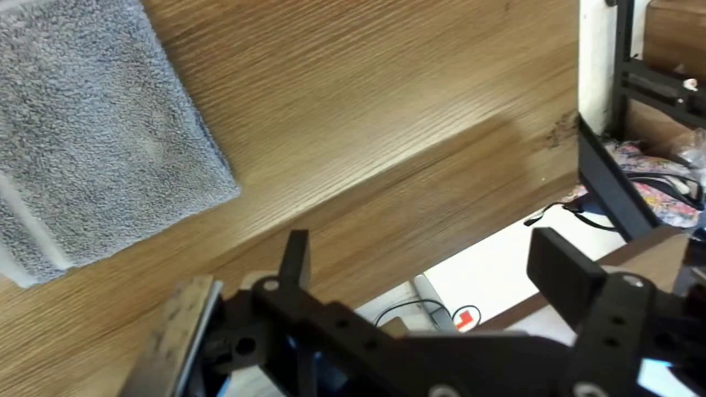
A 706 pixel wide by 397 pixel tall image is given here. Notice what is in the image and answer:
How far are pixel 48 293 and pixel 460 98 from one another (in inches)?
14.78

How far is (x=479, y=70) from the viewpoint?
1.114ft

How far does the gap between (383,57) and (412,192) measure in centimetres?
13.5

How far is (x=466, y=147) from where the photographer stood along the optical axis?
381mm

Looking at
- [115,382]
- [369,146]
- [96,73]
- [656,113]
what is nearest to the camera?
[96,73]

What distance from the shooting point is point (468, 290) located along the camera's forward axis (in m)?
1.689

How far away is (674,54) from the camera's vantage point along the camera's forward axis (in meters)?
1.002

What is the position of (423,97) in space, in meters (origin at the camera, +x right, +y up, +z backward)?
(0.059, 0.085, -0.338)

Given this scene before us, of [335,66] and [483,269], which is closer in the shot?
[335,66]

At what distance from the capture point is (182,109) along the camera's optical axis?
0.283 meters

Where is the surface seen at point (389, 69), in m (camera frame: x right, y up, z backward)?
(0.028, 0.101, -0.314)

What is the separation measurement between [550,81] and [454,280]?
1347 mm

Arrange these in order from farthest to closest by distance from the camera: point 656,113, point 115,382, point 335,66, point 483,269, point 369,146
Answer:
point 483,269 → point 656,113 → point 115,382 → point 369,146 → point 335,66

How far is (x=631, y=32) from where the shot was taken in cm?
104.7

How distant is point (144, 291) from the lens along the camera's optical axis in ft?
1.169

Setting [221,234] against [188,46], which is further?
[221,234]

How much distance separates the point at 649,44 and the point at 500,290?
1076 mm

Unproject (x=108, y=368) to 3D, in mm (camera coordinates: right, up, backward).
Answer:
(-236, -163, -391)

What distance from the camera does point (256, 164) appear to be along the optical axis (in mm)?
325

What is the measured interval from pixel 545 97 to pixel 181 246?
1.162 feet

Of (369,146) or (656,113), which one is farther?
(656,113)

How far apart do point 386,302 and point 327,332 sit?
4.964ft

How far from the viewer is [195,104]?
0.284 meters
